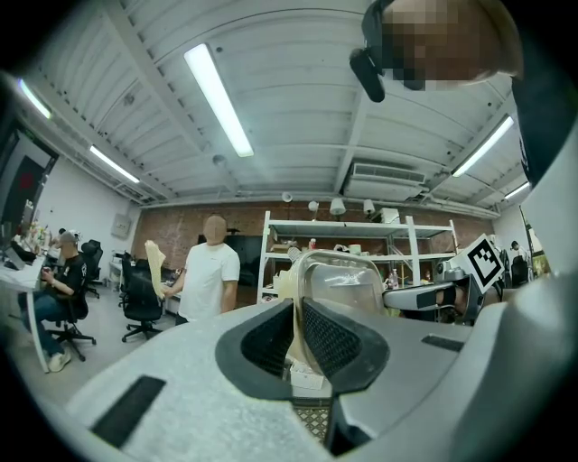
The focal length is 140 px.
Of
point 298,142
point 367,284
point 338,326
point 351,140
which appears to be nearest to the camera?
point 338,326

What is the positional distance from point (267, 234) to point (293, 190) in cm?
144.2

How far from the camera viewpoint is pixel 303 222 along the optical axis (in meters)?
1.67

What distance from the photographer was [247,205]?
2517 mm

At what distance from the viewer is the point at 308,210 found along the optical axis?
2.40m

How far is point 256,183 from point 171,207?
2.32 m

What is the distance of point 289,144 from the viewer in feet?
4.77

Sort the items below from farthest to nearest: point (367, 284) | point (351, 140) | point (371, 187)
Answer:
point (371, 187), point (351, 140), point (367, 284)

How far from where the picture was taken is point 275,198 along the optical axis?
8.015 feet

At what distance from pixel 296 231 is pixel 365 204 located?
41.85 inches

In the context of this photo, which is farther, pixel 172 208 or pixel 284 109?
pixel 172 208

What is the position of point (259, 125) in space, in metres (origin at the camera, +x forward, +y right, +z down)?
(1.402, -0.413, -1.292)

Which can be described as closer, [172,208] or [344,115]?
[344,115]

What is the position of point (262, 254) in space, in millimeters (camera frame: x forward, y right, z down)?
(1591, -370, 283)

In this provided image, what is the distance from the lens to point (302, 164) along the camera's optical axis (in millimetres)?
2053

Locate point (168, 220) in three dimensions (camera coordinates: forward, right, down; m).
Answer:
(2.585, -2.977, -0.255)

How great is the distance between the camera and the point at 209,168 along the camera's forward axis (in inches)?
82.52

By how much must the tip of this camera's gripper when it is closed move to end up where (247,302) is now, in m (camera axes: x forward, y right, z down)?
(1.916, -0.752, 1.118)

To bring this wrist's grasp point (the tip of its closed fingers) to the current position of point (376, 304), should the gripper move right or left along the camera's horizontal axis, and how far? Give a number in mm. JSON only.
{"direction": "right", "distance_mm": 121}

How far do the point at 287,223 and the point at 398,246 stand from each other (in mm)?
2012

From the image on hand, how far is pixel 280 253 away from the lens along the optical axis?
1.71 meters

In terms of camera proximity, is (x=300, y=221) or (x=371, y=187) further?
(x=371, y=187)

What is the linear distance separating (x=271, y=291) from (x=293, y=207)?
1.49 m

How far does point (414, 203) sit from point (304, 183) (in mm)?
2238

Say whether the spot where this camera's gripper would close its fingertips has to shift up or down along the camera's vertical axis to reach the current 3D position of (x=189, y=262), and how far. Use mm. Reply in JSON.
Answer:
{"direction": "down", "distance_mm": 216}

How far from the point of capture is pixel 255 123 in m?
1.36

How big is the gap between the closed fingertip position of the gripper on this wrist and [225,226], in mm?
1185
